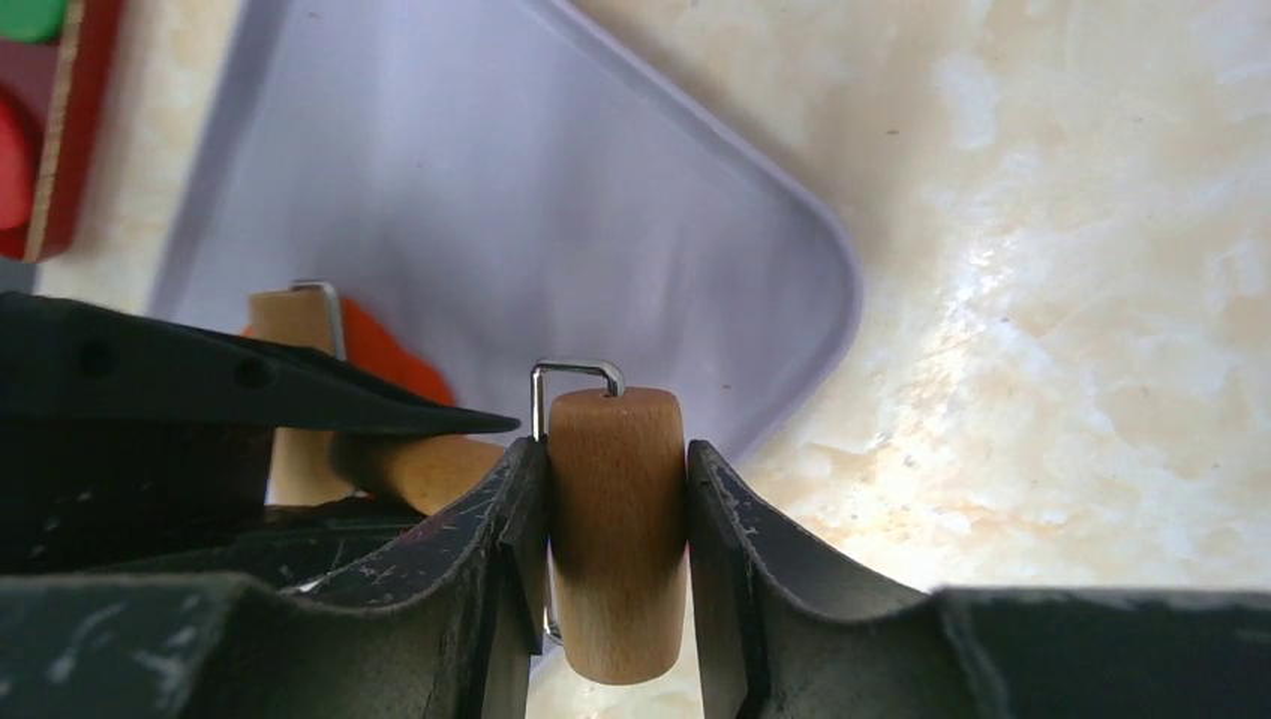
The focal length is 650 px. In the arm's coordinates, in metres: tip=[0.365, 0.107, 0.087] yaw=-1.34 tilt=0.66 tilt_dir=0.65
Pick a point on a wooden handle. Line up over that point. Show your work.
Wooden handle: at (615, 435)
Where the gripper would land: (618, 453)
Error right in the image ≈ 0.005 m
Error up in the image ≈ 0.012 m
Image right, in the arm's axes = (cos(yaw), sin(yaw)) = (cos(-1.34), sin(-1.34)) = (0.229, -0.973)
Image up, in the arm's axes = (-sin(yaw), cos(yaw)) = (0.973, 0.229)
Move = error right * image right + error up * image up = 0.005 * (0.229, -0.973) + 0.012 * (0.973, 0.229) = (0.013, -0.002) m
Goal = tip + move = (0.365, 0.107) + (0.013, -0.002) = (0.378, 0.105) m
Distance to move = sqrt(0.013^2 + (-0.002)^2) = 0.013 m
Lined up before moving (within 0.02 m)? 0.013 < 0.02, so yes
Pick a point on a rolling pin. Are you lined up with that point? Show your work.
Rolling pin: at (328, 463)
Where the gripper would land: (618, 453)
Error right in the image ≈ -0.099 m
Error up in the image ≈ -0.024 m
Image right, in the arm's axes = (cos(yaw), sin(yaw)) = (cos(-1.34), sin(-1.34)) = (0.229, -0.973)
Image up, in the arm's axes = (-sin(yaw), cos(yaw)) = (0.973, 0.229)
Move = error right * image right + error up * image up = -0.099 * (0.229, -0.973) + (-0.024) * (0.973, 0.229) = (-0.046, 0.091) m
Goal = tip + move = (0.365, 0.107) + (-0.046, 0.091) = (0.319, 0.198) m
Distance to move = sqrt((-0.046)^2 + 0.091^2) = 0.102 m
Lined up (within 0.02 m)? 0.102 >= 0.02, so no
